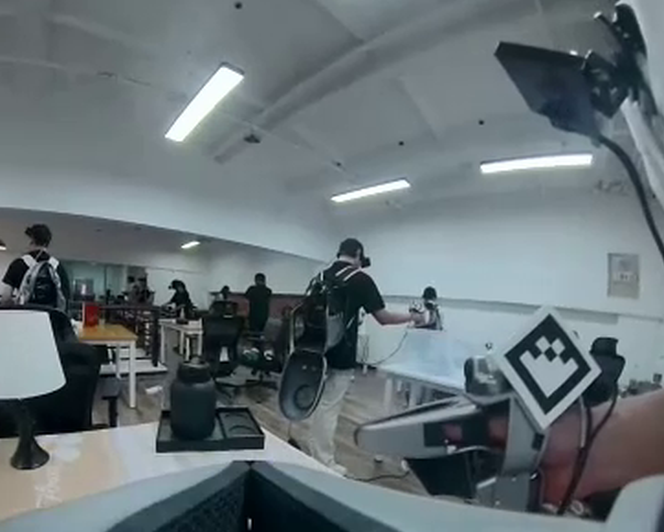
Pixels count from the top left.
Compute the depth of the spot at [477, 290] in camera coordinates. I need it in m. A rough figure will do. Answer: approximately 4.12m
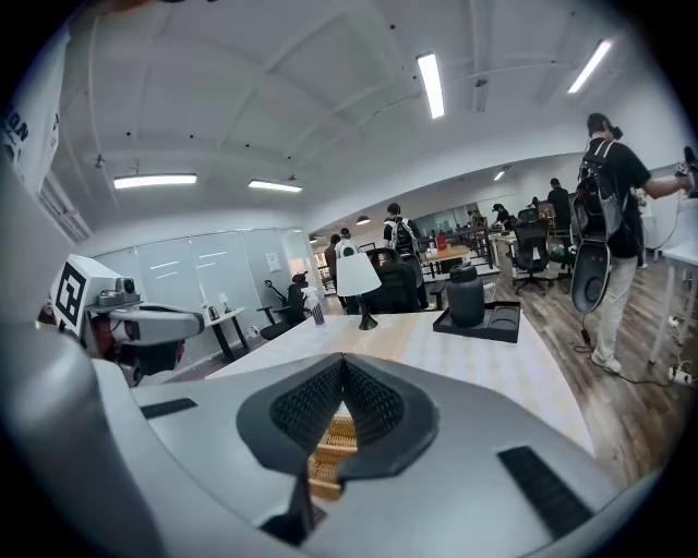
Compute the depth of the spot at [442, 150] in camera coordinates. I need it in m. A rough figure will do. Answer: approximately 2.58m
